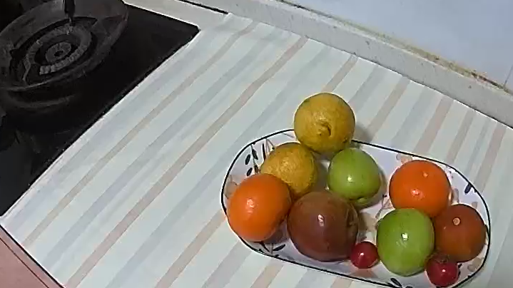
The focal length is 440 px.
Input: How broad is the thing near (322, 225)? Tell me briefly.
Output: It measures about 0.066 m.
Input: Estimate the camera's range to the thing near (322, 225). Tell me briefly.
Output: It's about 0.377 m away.
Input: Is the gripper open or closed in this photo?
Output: The gripper can't be seen in this photo, so there's no telling whether it's open or closed.
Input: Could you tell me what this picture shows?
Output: An oval plate of assorted fruit sits on a striped cloth on a kitchen counter, with part of a black stove in the corner.
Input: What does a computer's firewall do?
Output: Blocks unwanted network traffic
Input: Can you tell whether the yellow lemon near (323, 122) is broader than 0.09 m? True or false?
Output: False.
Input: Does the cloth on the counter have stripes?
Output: Yes, the cloth has stripes.
